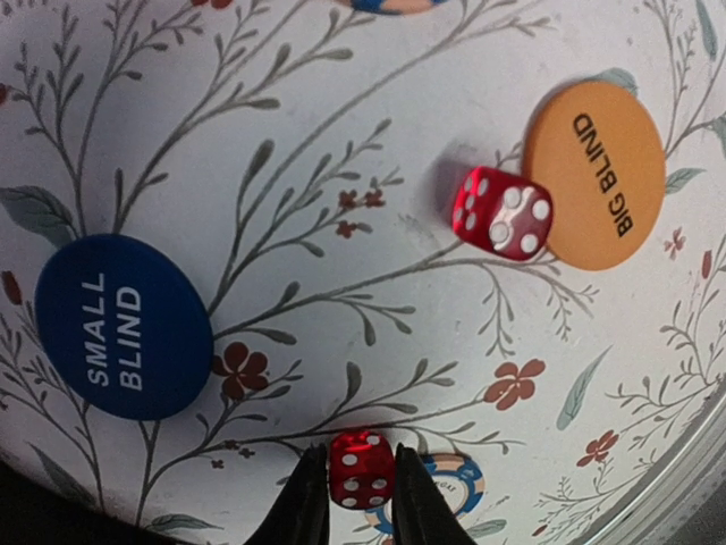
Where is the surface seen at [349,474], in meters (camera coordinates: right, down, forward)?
(-0.002, 0.048, 0.081)

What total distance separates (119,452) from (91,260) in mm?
60

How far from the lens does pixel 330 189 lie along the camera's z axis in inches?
3.04

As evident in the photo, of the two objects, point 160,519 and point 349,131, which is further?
point 160,519

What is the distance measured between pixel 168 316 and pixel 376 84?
0.07 meters

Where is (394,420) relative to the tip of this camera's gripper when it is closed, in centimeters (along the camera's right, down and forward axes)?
(0.9, -1.1, 0.4)

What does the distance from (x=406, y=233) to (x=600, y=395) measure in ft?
0.30

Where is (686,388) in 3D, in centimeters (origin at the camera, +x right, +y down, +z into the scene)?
(13.9, 5.2, 11.8)

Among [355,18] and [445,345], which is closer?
[355,18]

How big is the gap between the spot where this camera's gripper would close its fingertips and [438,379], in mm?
30

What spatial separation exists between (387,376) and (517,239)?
0.151 feet

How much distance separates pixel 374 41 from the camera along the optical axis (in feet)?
0.23

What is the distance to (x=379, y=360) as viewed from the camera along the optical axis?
9.1 cm

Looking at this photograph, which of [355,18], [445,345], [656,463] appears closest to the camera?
[355,18]

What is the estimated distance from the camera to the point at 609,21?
0.235ft

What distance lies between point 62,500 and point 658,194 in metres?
0.22

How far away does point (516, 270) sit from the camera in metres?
0.09

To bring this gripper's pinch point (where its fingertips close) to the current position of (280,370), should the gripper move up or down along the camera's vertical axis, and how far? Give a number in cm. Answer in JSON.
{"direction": "up", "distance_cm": 2.7}

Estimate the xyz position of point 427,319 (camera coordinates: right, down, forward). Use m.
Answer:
(0.016, 0.012, 0.089)

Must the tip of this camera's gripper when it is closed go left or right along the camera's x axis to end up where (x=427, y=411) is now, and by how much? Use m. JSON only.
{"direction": "right", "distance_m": 0.018}

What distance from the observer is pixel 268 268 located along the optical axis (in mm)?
81

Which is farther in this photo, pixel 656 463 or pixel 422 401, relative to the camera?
pixel 656 463

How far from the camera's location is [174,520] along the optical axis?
0.10 meters

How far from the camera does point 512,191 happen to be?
0.07 m

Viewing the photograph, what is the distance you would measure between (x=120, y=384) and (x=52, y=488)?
73mm

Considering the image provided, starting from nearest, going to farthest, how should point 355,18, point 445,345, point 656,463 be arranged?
point 355,18, point 445,345, point 656,463

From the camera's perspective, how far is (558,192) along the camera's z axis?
0.08 metres
